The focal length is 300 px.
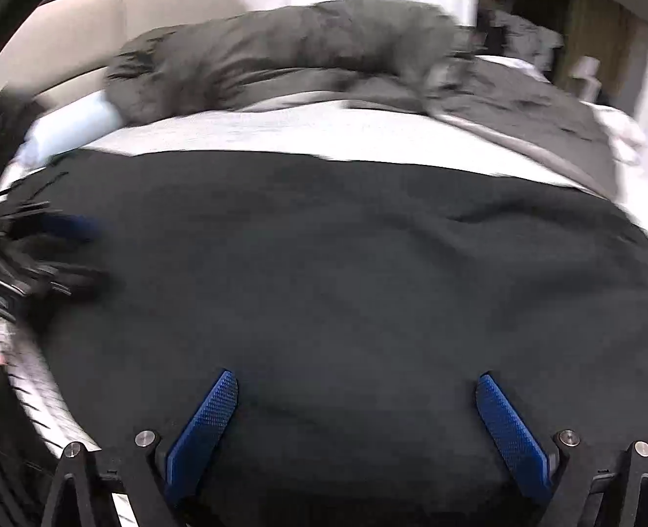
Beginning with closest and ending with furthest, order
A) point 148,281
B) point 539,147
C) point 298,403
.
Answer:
point 298,403, point 148,281, point 539,147

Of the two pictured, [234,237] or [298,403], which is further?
[234,237]

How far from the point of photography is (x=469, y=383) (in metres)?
0.123

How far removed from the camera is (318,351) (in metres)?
0.139

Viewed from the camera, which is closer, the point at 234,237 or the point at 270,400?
the point at 270,400

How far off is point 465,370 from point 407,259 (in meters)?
0.070

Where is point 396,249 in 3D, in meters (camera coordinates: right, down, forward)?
(0.041, -0.008, 0.169)

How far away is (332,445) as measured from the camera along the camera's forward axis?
0.110 metres

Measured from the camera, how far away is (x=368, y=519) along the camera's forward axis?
0.086 metres

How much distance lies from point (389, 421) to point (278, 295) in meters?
0.080

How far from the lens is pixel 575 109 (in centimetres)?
65.6

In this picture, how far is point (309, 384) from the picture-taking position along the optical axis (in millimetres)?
129

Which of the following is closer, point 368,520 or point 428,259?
point 368,520

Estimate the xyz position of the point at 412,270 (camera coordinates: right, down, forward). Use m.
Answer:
(0.049, 0.004, 0.166)

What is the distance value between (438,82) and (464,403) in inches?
28.96

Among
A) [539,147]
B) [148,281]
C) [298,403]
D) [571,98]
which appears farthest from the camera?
[571,98]

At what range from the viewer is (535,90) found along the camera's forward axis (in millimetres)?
690

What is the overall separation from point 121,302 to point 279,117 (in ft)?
1.738

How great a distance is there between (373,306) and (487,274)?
0.243 feet

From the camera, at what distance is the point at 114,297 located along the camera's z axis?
0.150 metres

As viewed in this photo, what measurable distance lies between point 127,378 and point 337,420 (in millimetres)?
107

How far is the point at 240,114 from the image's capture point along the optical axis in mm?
643

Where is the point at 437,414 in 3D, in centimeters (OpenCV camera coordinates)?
(4.9, 6.6, 11.5)
